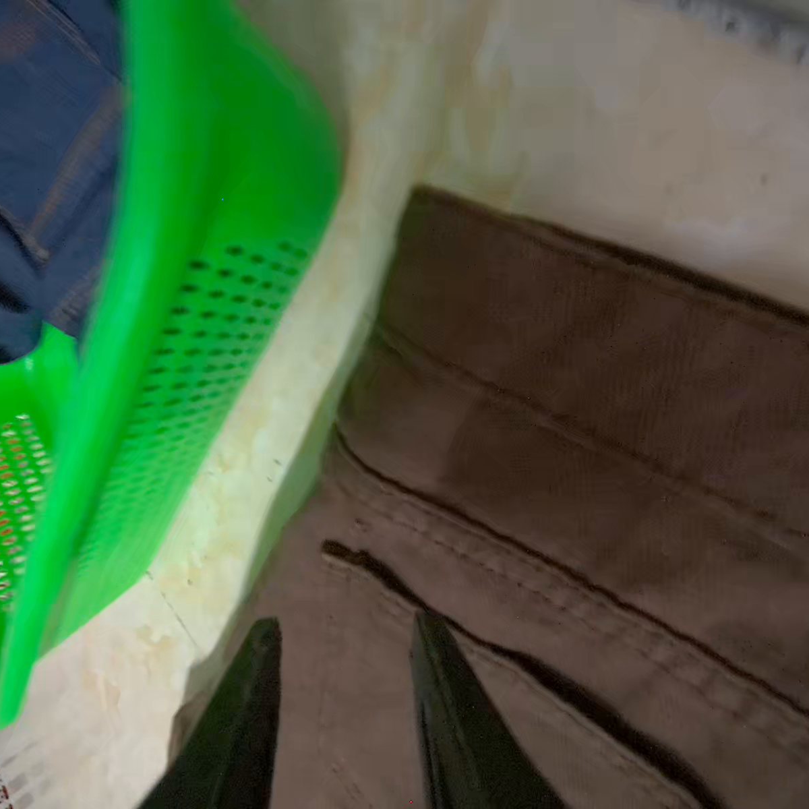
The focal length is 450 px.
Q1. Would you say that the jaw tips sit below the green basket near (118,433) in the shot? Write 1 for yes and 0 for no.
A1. 1.

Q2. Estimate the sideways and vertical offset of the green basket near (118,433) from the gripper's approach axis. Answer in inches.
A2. The gripper should go 2.4 inches left and 1.0 inches up.

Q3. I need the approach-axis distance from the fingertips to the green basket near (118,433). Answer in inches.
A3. 1.7 inches from the fingertips.

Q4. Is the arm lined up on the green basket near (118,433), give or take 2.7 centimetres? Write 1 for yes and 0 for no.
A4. 0

